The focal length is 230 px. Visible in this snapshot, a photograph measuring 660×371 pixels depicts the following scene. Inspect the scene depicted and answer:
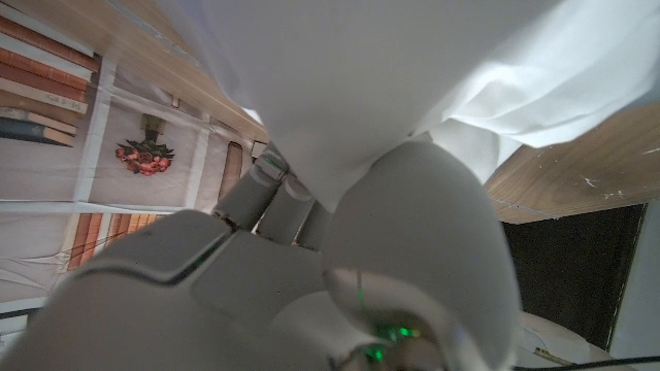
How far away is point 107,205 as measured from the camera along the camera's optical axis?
1.407 feet

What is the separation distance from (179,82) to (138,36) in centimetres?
12.3

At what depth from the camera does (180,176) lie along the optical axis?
20.67 inches

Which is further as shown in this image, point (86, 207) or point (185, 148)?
point (185, 148)

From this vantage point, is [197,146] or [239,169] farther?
[239,169]

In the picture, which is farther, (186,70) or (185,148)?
(185,148)

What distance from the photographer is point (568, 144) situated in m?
0.168

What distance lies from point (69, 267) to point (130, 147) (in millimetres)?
219

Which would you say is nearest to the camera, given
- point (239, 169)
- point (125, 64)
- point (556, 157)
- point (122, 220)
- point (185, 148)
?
point (556, 157)

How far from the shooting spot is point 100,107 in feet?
1.288

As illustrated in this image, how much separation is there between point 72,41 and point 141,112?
0.119 metres

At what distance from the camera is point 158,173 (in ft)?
1.595

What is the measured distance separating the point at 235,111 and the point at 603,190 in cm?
51.7

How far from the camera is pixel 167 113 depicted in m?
0.480

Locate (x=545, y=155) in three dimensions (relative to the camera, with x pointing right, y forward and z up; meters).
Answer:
(0.178, 0.194, 0.030)

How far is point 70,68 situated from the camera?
356 mm

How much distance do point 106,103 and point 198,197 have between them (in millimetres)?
237

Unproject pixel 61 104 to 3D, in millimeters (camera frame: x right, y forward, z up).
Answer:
(-422, 355, 128)

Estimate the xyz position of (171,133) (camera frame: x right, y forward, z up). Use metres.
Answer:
(-0.349, 0.492, 0.120)

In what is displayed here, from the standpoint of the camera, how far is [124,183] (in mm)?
442

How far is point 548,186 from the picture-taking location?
0.255 metres

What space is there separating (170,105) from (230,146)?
16.0cm

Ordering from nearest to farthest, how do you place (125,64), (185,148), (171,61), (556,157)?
(556,157), (171,61), (125,64), (185,148)
